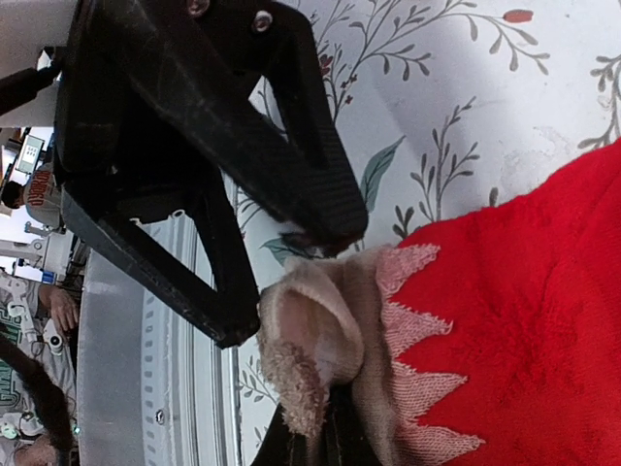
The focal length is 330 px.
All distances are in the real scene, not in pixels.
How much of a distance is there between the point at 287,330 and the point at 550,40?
0.116m

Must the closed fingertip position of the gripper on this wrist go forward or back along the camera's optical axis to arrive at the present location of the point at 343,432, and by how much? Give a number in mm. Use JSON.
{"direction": "back", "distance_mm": 26}

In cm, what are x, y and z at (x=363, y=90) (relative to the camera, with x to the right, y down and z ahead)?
(2.1, -5.6, 12.5)

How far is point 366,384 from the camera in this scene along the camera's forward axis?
0.076 metres

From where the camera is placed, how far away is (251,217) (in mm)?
157

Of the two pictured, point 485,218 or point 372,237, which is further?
point 372,237

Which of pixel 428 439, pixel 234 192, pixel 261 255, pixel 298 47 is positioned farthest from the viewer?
pixel 234 192

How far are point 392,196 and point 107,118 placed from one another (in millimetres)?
92

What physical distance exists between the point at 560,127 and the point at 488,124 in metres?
0.022

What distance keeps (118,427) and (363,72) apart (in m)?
0.340

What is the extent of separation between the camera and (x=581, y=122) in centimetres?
6.4

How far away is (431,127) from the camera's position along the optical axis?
0.099 m

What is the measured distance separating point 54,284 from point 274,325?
36.07 inches

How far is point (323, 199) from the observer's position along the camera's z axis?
0.206 ft

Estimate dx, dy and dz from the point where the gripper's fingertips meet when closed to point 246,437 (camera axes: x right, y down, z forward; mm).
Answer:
(-29, 36, 28)

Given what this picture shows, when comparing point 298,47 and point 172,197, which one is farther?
point 172,197

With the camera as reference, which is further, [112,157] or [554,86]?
[112,157]

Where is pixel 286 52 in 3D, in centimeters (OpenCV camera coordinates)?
(-0.7, -5.1, 8.5)

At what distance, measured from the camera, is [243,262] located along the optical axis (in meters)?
0.109

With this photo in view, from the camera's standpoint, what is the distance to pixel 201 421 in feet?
0.480

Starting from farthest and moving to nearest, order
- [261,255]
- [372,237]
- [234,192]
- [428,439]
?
[234,192] > [261,255] > [372,237] > [428,439]

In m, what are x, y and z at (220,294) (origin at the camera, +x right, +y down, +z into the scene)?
(-0.027, 0.019, 0.095)

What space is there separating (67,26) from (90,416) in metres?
0.472

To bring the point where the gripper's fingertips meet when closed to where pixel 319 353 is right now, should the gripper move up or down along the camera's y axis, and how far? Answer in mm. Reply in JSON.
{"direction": "up", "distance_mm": 23}

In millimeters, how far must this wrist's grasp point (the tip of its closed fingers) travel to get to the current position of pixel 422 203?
68

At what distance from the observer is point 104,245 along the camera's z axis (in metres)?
0.088

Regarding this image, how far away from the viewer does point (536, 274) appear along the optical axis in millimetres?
61
